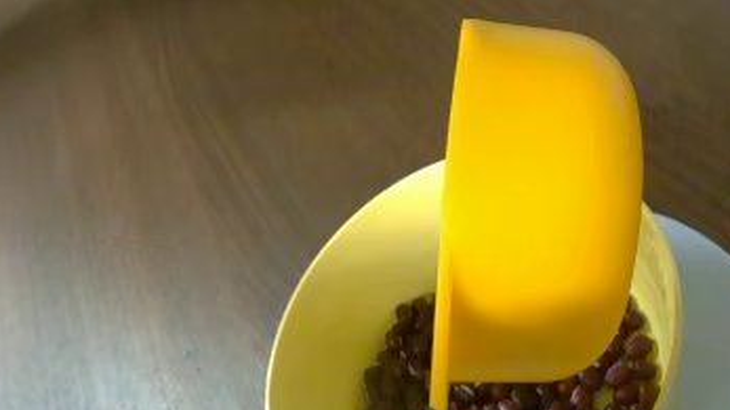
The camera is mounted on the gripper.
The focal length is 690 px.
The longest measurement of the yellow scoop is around 5.5 centimetres.
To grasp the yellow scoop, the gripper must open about 2.8 centimetres.
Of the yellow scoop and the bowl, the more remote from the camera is the bowl.
